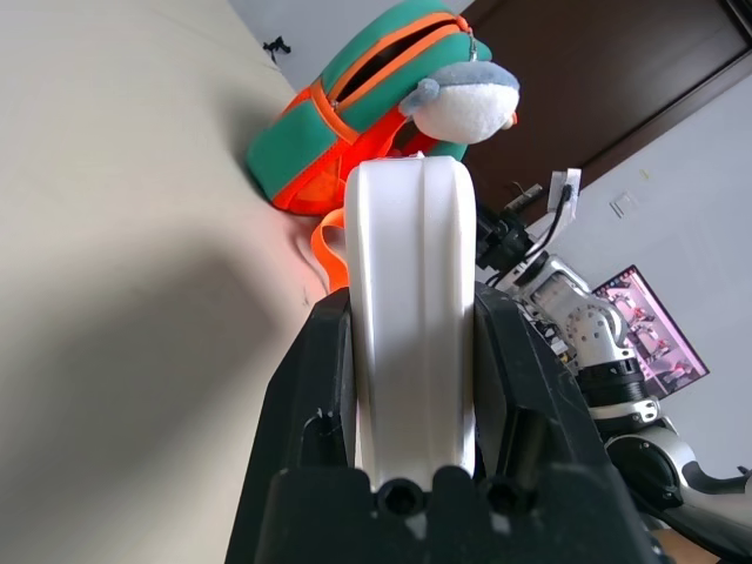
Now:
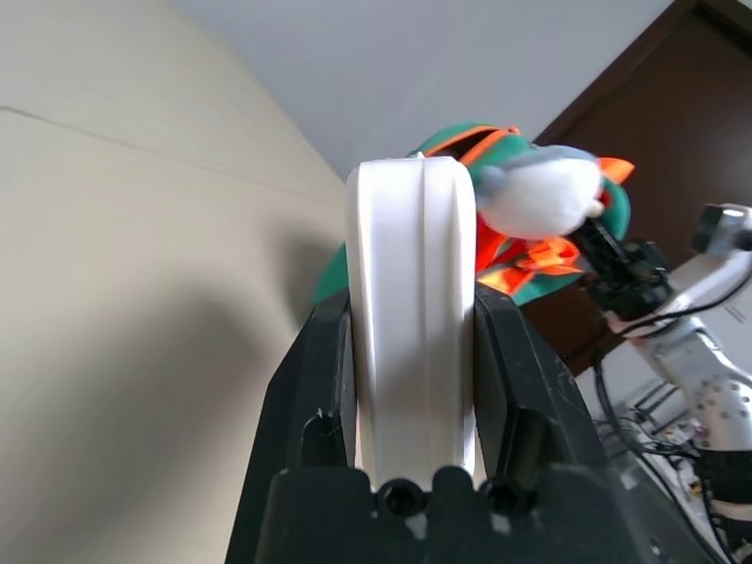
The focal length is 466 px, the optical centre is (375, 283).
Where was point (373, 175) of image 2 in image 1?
moved
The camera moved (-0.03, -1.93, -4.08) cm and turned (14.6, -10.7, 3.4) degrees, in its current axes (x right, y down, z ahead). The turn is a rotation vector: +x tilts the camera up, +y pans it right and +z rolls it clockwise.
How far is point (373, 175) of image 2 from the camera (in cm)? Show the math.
In image 1: it moved, so can't triangulate
Depth ~ 10.5 cm
